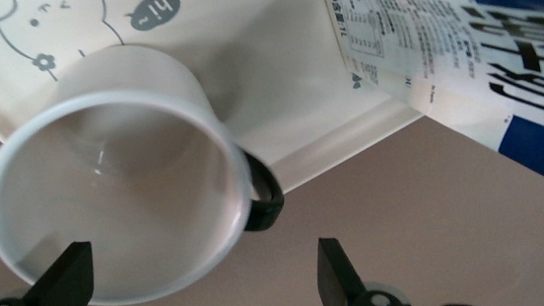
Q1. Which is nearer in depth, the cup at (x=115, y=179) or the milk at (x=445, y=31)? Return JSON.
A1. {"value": "milk"}

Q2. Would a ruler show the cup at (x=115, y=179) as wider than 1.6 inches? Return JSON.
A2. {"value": true}

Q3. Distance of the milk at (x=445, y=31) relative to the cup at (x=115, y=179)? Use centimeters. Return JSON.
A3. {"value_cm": 18.4}

